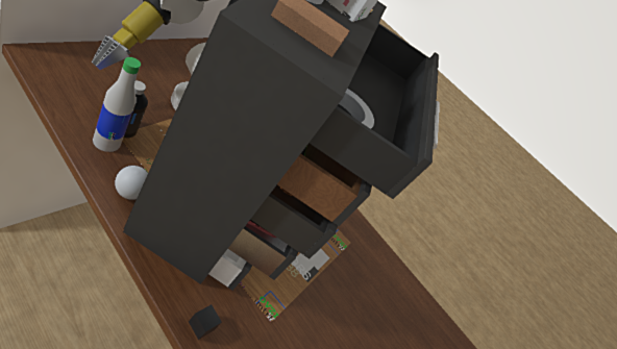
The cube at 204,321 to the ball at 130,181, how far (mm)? 302
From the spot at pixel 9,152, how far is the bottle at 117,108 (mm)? 662
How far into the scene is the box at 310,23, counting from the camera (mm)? 562
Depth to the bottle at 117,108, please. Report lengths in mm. 818
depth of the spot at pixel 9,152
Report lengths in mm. 1216
